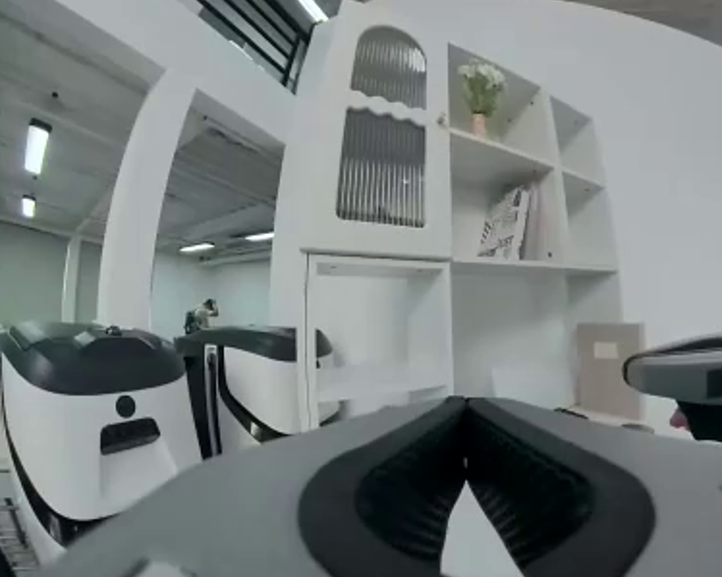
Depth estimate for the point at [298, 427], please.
118.5 cm

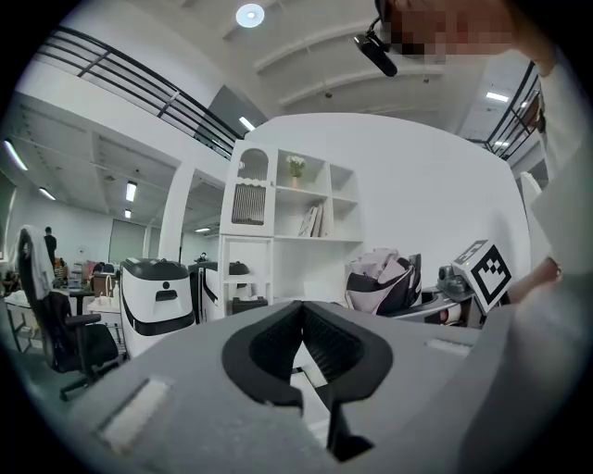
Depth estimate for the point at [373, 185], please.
108.4 cm

